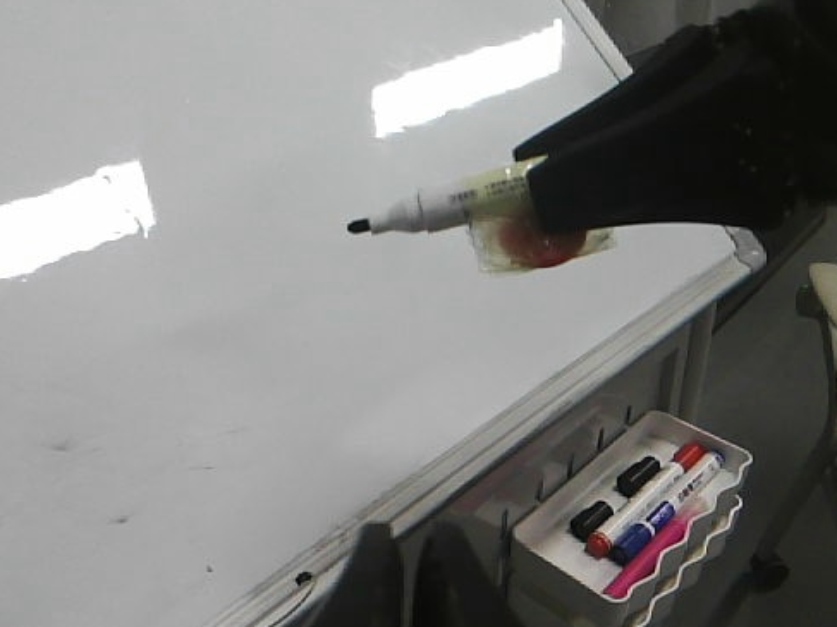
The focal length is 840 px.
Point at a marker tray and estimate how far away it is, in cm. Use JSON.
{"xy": [552, 567], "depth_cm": 54.3}
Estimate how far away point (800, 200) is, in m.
0.256
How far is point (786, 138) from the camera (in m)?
0.242
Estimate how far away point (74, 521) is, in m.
0.299
